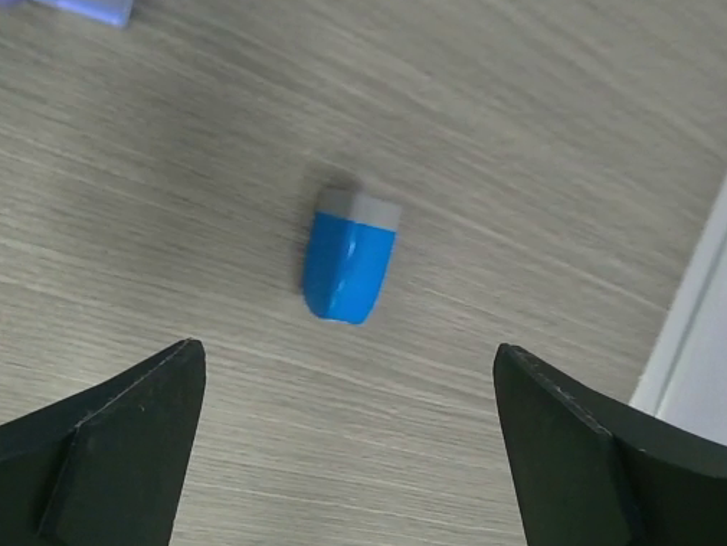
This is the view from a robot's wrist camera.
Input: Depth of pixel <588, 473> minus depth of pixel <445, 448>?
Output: Approximately -20.9 cm
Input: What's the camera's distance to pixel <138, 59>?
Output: Approximately 21.3 cm
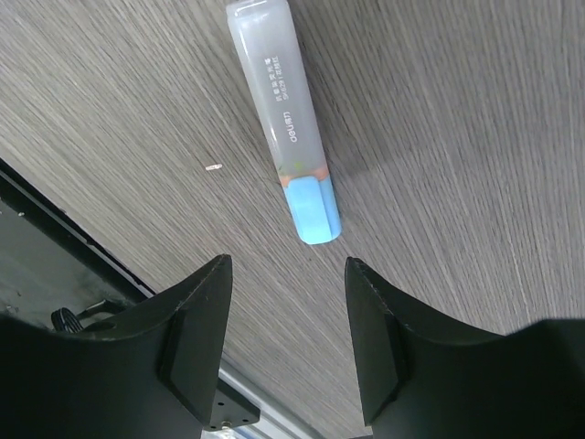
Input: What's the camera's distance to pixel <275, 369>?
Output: Approximately 30.7 cm
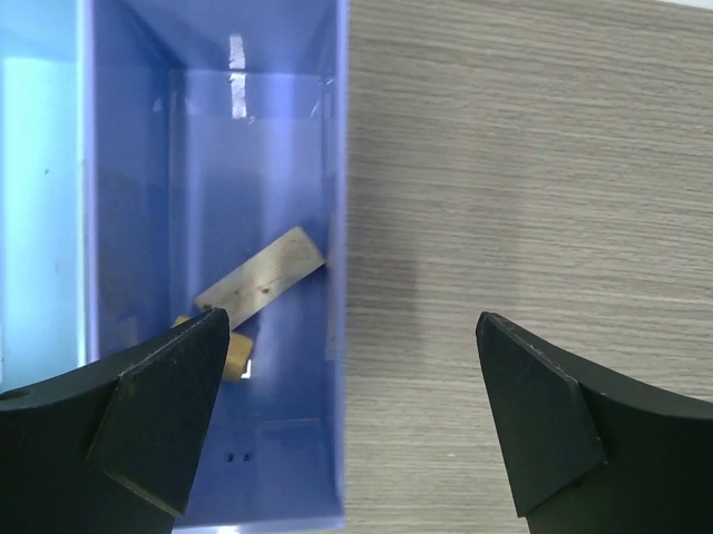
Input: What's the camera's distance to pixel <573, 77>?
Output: Approximately 21.1 cm
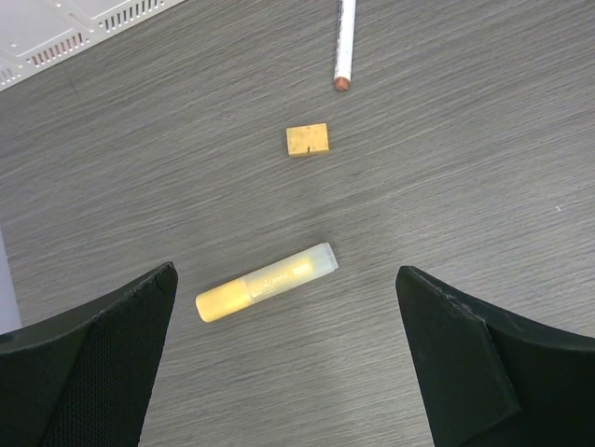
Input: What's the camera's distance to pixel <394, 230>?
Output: Approximately 28.4 cm
